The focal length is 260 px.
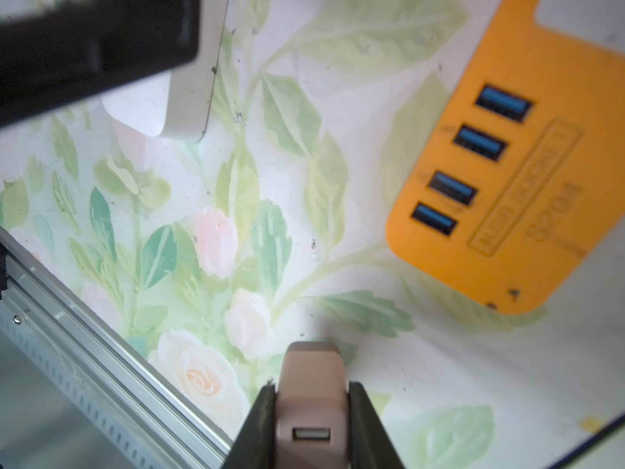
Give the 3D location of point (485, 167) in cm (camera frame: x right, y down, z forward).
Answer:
(5.2, -1.8, 8.0)

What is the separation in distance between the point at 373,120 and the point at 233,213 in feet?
0.272

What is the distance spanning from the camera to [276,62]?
11.7 cm

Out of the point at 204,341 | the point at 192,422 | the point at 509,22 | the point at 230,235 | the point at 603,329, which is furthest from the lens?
the point at 192,422

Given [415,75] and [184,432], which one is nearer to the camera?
[415,75]

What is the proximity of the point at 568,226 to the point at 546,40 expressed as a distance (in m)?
0.047

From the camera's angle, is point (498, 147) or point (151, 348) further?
point (151, 348)

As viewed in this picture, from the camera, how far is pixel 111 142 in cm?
16.7

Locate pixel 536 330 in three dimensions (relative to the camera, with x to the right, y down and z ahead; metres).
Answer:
(0.090, 0.036, 0.105)

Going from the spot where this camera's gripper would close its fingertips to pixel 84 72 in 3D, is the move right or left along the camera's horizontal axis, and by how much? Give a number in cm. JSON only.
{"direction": "left", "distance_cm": 4.0}

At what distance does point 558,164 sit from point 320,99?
0.276ft

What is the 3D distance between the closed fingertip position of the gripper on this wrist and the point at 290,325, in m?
0.056

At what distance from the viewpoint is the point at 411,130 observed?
0.104m

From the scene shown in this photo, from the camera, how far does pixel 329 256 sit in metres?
0.129

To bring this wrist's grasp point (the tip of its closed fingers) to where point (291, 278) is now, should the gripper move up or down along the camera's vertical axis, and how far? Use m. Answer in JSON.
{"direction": "up", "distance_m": 0.032}

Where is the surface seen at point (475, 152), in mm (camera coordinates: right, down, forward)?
(49, -23, 80)

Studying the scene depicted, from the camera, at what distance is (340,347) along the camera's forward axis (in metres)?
0.138

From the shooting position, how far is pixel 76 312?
0.228 metres

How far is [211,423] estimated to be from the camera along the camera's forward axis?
196 millimetres

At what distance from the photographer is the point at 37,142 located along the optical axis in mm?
195

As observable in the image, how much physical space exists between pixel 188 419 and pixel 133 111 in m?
0.207

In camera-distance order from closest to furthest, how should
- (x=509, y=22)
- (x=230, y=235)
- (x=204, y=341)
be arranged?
(x=509, y=22) → (x=230, y=235) → (x=204, y=341)

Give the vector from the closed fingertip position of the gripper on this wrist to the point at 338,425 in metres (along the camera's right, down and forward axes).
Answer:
(0.007, -0.003, -0.020)

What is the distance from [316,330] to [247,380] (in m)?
0.068

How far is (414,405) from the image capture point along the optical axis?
13.2 centimetres
